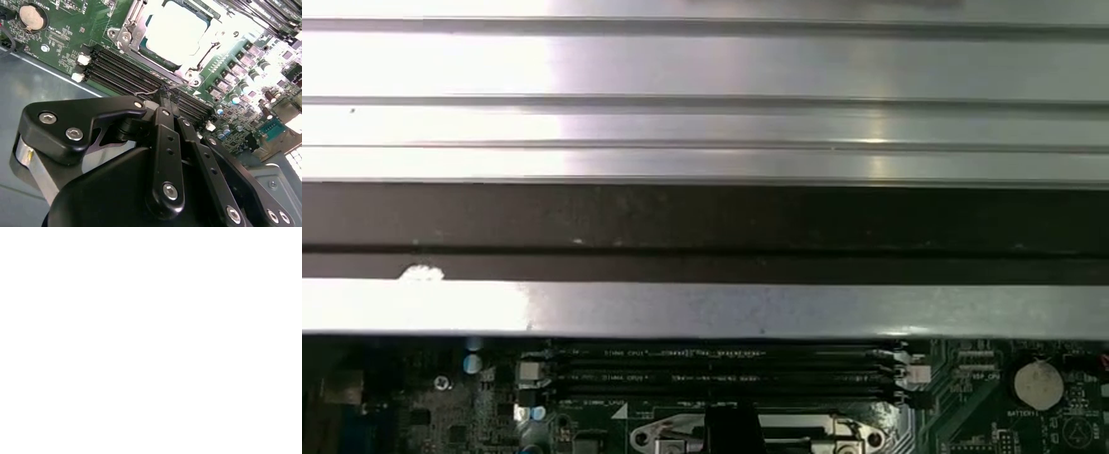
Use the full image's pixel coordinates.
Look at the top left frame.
I'd like to know how much farther the point at (99, 87) is than the point at (49, 151) from where the camera is. -> 5.2 inches
In this picture, how far from the camera is the cpu at (176, 30)? -> 6.2 inches
Who is nearer to the camera, the point at (236, 125) or the point at (114, 113)? -> the point at (114, 113)
